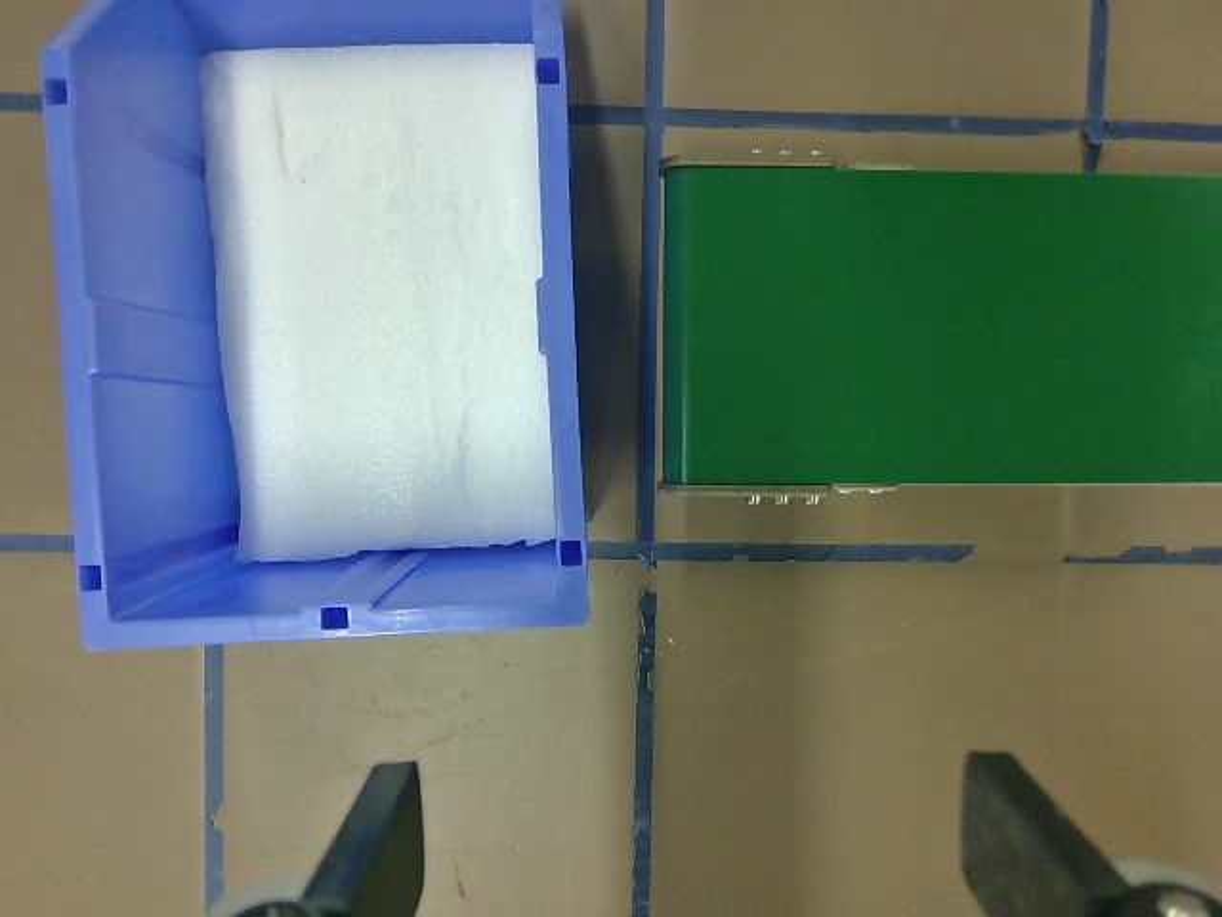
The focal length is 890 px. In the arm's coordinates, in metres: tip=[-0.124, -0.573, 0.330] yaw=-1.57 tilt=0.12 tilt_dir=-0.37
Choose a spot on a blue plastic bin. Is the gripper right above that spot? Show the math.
Blue plastic bin: pixel (163, 581)
Spot straight below the gripper: (619, 562)
Gap right in the image ≈ -0.206 m
Gap up in the image ≈ 0.007 m (measured in the arm's xy plane; from this camera angle, the point appears below the landing spot)
Image right, in the arm's axes = (cos(yaw), sin(yaw)) = (cos(-1.57), sin(-1.57)) = (0.001, -1.000)
Image up, in the arm's axes = (-sin(yaw), cos(yaw)) = (1.000, 0.001)
Move = gap right × image right + gap up × image up = -0.206 × (0.001, -1.000) + 0.007 × (1.000, 0.001) = (0.007, 0.206) m
New position = tip + move = (-0.124, -0.573) + (0.007, 0.206) = (-0.117, -0.367) m
Length of the move = √(0.007² + 0.206²) = 0.206 m
Lined up (within 0.02 m)? 0.206 ≥ 0.02, so no
